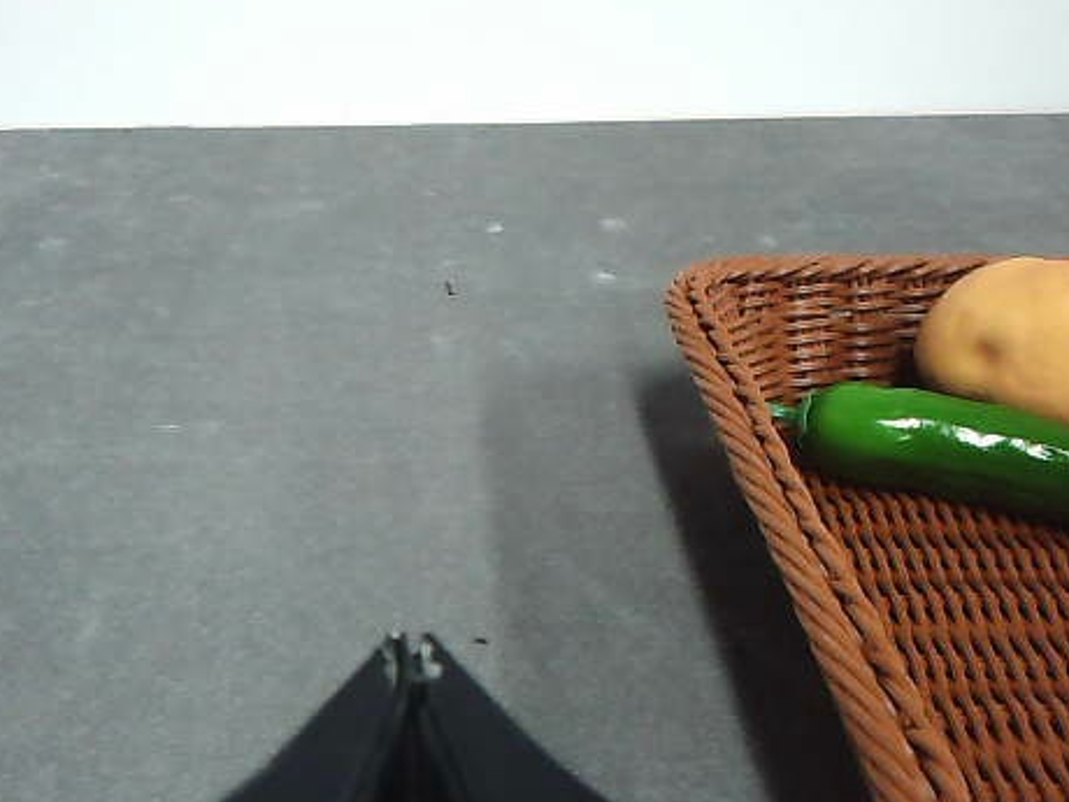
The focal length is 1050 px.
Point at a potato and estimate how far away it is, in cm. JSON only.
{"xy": [1039, 342], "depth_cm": 32.7}
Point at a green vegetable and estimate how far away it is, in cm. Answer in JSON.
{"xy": [965, 449], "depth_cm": 33.0}
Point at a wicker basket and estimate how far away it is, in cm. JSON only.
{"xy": [856, 596], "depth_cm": 23.7}
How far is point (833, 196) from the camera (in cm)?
62.0
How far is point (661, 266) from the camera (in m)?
0.537
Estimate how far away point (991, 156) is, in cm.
67.5
